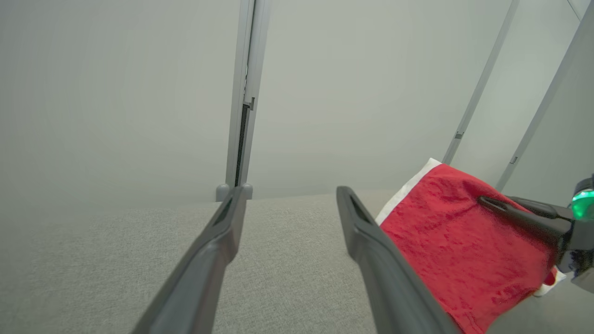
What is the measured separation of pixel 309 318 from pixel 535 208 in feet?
0.886

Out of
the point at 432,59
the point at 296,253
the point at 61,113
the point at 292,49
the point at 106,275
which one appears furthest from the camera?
the point at 432,59

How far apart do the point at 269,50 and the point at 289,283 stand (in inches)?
22.49

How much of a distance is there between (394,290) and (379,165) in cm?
97.5

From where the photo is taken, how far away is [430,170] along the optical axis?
0.304 m

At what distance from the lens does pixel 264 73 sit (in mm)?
614

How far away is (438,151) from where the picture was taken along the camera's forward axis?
1116 mm

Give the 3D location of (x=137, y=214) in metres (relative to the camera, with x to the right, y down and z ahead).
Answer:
(-0.223, 0.052, 0.316)

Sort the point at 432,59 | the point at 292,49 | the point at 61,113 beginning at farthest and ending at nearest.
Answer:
the point at 432,59 → the point at 292,49 → the point at 61,113

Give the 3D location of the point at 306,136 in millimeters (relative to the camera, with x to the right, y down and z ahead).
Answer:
(31, -137, 757)

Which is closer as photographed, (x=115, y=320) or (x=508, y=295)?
(x=115, y=320)

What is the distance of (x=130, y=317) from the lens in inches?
7.05

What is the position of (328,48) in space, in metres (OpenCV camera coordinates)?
(0.093, -0.377, 0.658)

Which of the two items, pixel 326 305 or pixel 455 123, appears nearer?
pixel 326 305

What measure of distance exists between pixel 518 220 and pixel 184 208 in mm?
429

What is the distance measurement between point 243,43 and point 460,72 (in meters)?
0.908

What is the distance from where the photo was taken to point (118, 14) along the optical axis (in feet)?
1.428

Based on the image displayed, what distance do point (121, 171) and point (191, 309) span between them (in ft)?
2.164

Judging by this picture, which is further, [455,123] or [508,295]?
[455,123]

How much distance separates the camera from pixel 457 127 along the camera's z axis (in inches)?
43.08

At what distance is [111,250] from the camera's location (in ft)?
0.799

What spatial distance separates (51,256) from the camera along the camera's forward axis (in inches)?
8.70

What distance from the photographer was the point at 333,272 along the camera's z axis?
0.874 feet
